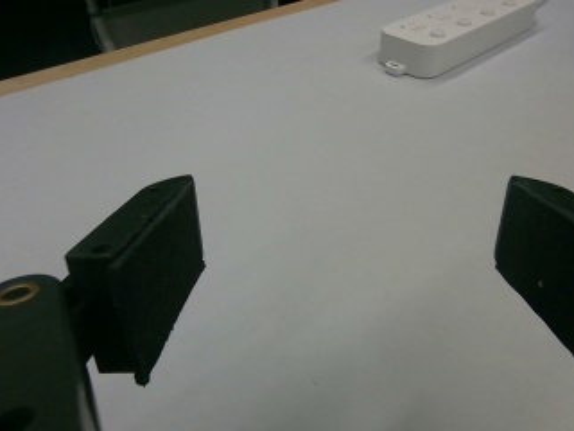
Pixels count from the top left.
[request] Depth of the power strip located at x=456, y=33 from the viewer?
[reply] 350mm.
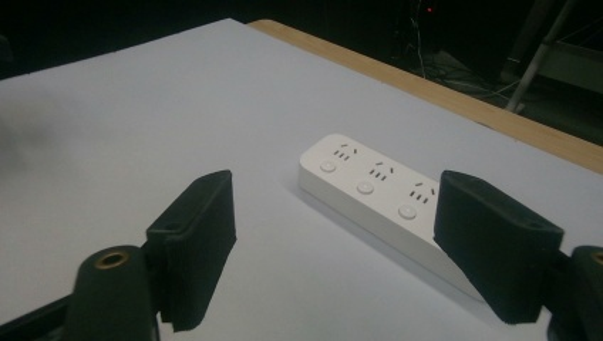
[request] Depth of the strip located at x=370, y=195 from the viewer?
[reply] 269mm.
